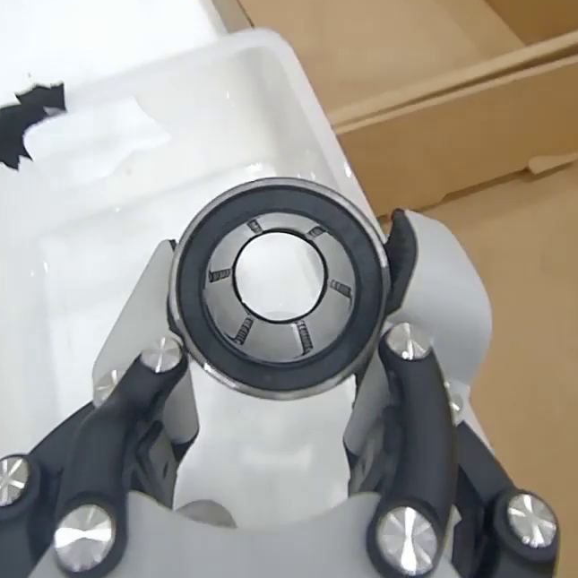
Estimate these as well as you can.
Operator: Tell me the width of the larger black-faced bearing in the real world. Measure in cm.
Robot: 5 cm
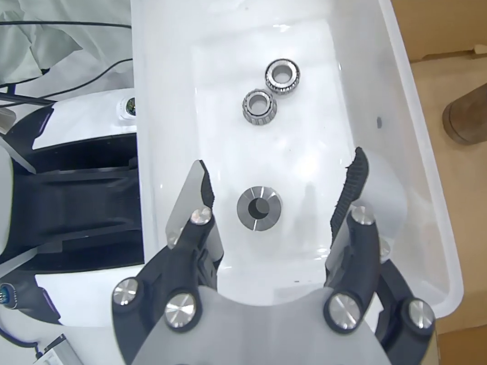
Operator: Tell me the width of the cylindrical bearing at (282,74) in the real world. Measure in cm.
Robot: 4 cm
